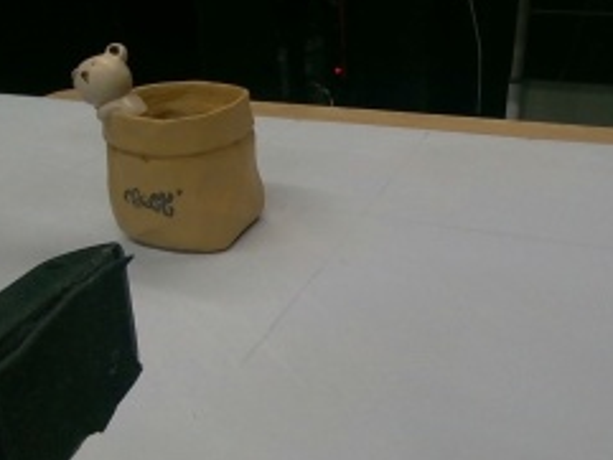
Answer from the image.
Find the distance between the surface at (x=212, y=433) and the camera.
A: 139 millimetres B: 69 millimetres C: 98 millimetres D: 198 millimetres
D
Camera distance of the surface at (x=202, y=176)?
A: 287 millimetres B: 174 millimetres
A
Depth of the surface at (x=474, y=207) from the viewer?
A: 633 millimetres B: 329 millimetres
B
distance from the surface at (x=609, y=31) to the surface at (x=469, y=451)?
A: 3224 millimetres B: 6348 millimetres C: 831 millimetres D: 1637 millimetres
D
Check: the surface at (x=469, y=451) nearer than 400 millimetres to camera?
A: No B: Yes
B
